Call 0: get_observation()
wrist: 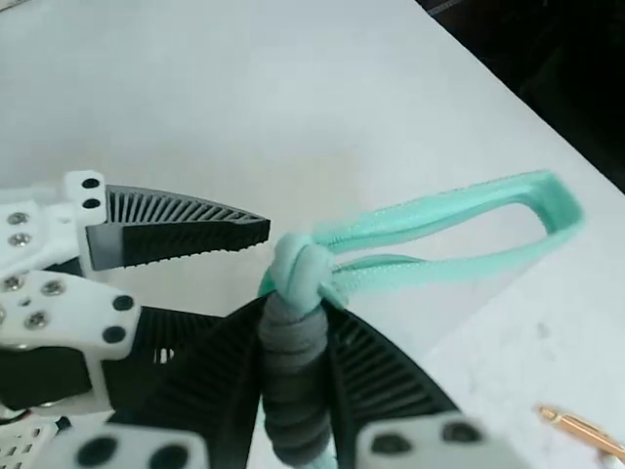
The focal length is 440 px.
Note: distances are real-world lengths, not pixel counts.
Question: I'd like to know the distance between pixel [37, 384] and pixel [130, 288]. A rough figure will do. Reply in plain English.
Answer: Pixel [37, 384] and pixel [130, 288] sit about 22 cm from each other.

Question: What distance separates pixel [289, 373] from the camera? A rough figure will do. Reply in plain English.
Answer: The distance between the lens and pixel [289, 373] is 11 cm.

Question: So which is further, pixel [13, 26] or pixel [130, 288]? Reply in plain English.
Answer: Of pixel [13, 26] and pixel [130, 288], the one sitting further away is pixel [13, 26].

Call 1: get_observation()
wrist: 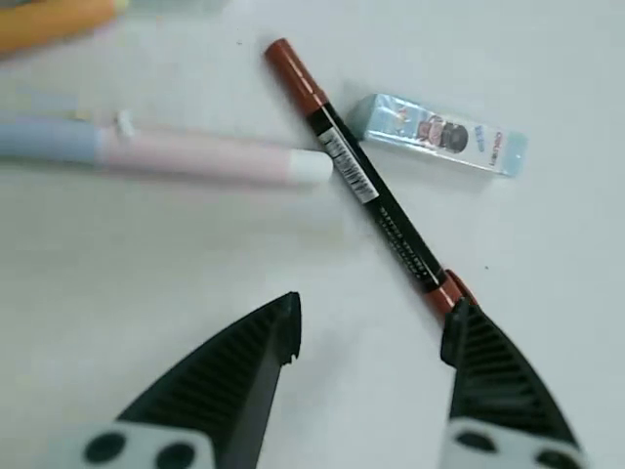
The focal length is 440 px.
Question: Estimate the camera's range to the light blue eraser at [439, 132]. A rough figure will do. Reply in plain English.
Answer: The light blue eraser at [439, 132] appears at a camera distance of 18 cm.

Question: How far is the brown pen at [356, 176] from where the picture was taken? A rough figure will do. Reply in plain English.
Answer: The depth of the brown pen at [356, 176] is 17 cm.

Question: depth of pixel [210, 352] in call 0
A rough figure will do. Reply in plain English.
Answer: Measured from the camera, pixel [210, 352] in call 0 is 10 cm away.

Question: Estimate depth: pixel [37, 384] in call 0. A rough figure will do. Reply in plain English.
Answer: The distance between the camera and pixel [37, 384] in call 0 comes out to 12 cm.

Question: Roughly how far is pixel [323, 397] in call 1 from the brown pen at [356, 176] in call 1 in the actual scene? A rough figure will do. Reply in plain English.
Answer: The 3D distance between pixel [323, 397] in call 1 and the brown pen at [356, 176] in call 1 comes to 9 cm.

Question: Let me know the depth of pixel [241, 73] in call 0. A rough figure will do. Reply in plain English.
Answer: Pixel [241, 73] in call 0 lies at roughly 44 cm from the camera.

